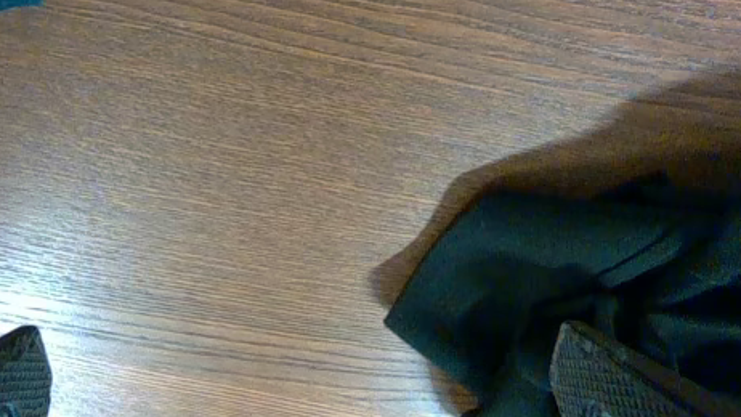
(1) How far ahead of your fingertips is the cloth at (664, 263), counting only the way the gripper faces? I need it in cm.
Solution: In the gripper's forward direction, the gap from the tips to the cloth at (664, 263) measures 9.7 centimeters.
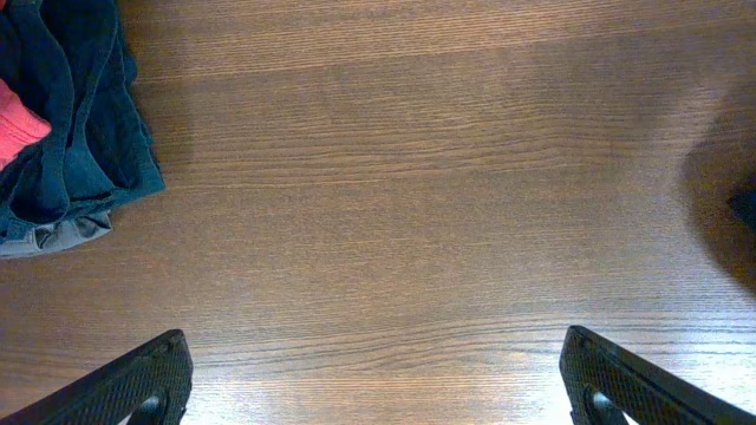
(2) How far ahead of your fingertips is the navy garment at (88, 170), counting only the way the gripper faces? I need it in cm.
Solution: In the gripper's forward direction, the gap from the tips to the navy garment at (88, 170) measures 20.7 centimeters.
